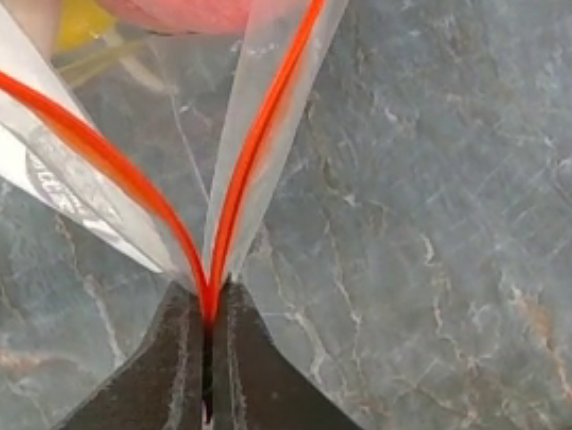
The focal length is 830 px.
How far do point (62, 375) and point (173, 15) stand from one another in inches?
8.56

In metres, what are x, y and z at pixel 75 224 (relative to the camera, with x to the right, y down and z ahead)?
(-0.084, 0.004, 0.325)

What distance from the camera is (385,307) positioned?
0.368 meters

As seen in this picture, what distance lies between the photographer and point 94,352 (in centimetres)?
34.1

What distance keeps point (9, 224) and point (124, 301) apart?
56mm

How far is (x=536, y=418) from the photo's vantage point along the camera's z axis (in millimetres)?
402

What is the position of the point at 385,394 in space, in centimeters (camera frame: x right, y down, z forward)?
(4.4, 8.0, 38.0)

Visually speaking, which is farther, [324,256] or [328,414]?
[324,256]

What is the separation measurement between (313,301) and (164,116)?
10.4cm

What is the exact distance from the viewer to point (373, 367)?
14.73 inches

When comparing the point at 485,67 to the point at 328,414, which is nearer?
the point at 328,414

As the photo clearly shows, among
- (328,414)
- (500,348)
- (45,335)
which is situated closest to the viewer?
(328,414)

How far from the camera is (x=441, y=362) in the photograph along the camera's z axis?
15.04 inches

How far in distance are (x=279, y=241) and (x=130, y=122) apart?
8.1 cm

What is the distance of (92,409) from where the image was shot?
3.57 inches

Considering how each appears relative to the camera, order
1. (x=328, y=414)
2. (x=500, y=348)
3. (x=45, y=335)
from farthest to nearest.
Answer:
(x=500, y=348) → (x=45, y=335) → (x=328, y=414)

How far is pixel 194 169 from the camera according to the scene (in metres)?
0.326

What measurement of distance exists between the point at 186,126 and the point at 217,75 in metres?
0.023

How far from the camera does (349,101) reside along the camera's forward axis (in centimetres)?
33.9

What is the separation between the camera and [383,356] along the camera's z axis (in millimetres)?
374

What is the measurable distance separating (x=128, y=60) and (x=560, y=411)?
26.0 centimetres

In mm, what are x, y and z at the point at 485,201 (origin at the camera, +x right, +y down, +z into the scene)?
(86, -6, 366)

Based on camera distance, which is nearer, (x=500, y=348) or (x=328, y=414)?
(x=328, y=414)
